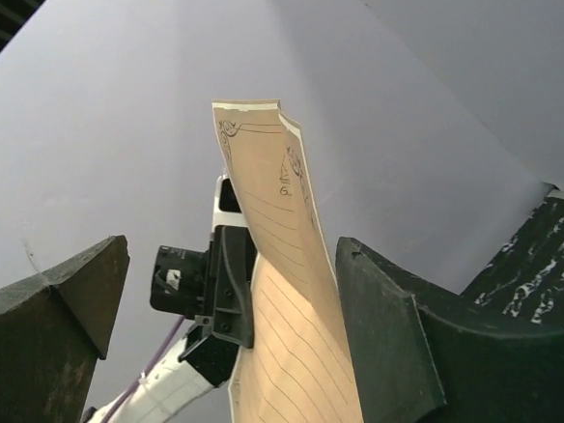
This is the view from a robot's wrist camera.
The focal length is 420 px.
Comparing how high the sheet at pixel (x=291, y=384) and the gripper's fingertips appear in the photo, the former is lower.
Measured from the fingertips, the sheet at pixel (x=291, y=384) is 15 cm away.
